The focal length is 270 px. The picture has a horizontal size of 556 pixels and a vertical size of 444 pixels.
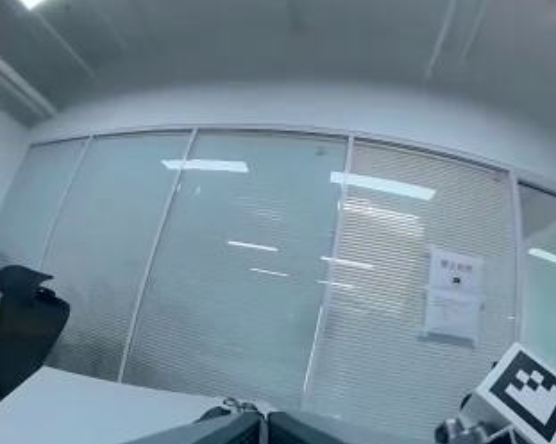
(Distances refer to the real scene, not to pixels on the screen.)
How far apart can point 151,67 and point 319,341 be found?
2772mm

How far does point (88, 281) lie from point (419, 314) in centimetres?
204.1

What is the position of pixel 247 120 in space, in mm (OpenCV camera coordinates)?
(-205, -714, 1900)

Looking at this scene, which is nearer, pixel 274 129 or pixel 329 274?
pixel 329 274

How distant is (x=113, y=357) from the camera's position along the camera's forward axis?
131.7 cm

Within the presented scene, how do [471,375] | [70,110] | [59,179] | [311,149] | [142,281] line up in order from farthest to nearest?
[70,110] → [59,179] → [311,149] → [142,281] → [471,375]

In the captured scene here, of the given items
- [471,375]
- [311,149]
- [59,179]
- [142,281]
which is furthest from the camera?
[59,179]

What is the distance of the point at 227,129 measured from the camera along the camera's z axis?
189.0 cm

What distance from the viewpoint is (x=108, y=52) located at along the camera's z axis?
2.569 m

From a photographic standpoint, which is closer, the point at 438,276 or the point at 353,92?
the point at 438,276

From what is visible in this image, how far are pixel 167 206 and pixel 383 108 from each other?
5.241 feet

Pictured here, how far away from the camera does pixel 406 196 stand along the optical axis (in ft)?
5.047

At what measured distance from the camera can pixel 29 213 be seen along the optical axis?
1.908m

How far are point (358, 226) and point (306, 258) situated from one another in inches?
13.50

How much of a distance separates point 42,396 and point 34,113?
10.863 feet

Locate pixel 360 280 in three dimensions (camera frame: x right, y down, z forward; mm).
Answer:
(434, 293, 1367)

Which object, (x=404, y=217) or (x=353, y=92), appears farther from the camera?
(x=353, y=92)

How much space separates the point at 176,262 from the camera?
1.528 m

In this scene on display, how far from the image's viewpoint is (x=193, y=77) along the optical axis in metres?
2.193

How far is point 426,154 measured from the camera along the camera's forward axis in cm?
164.4

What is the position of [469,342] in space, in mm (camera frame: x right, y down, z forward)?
(1013, 576, 1159)

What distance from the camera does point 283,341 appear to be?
1279 mm

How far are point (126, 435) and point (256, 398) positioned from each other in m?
0.835
